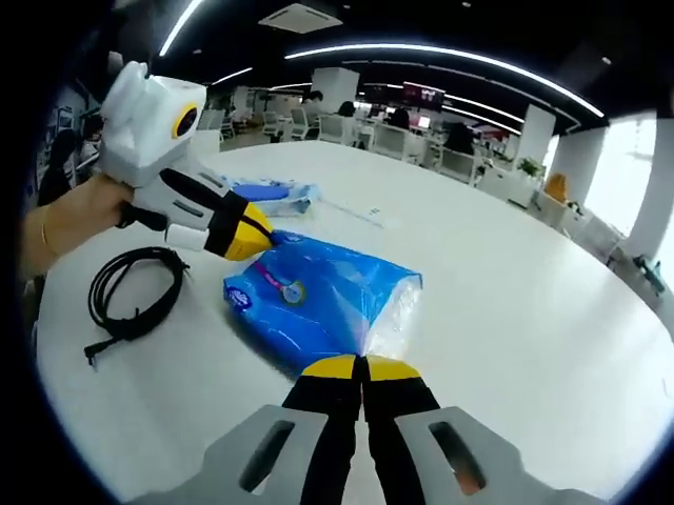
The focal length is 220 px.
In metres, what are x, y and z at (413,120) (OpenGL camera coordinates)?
(0.829, 2.053, -2.860)

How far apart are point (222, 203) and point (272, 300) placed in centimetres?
9.0

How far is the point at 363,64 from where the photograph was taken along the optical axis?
155.26 inches

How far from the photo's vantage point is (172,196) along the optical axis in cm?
11.2

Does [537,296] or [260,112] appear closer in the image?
[537,296]

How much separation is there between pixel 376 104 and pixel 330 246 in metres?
3.84

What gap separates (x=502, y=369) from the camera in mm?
156

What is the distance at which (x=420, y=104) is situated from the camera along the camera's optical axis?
8.829ft

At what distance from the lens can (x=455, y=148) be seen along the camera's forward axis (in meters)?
2.12

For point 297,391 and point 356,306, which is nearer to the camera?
point 297,391

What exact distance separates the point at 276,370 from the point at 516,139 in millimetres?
5845

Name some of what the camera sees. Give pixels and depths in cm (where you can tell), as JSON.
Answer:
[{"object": "cable", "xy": [132, 297]}, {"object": "blue tissue pack", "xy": [326, 299], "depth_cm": 14.0}]

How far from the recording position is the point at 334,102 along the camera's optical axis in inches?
170.03

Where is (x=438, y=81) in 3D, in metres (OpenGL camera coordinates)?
(1.869, 4.081, -3.780)

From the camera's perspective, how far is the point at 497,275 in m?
0.28

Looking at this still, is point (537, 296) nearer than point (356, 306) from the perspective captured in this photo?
No

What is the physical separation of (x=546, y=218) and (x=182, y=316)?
354.4cm

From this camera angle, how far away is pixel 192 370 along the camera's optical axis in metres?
0.11
